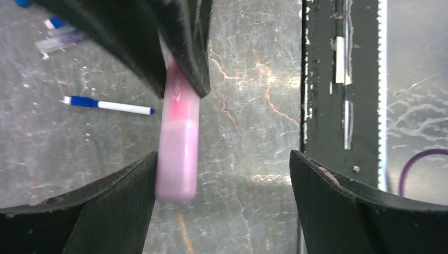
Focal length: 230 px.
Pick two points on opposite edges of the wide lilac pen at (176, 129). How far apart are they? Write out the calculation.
True size ≈ 2.2 cm
Opposite edges: (161, 129), (198, 130)
Size in the image = √((198 - 161)² + (130 - 129)²) = 37 px
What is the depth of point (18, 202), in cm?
28.9
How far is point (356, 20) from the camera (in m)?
0.339
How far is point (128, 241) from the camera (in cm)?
9.9
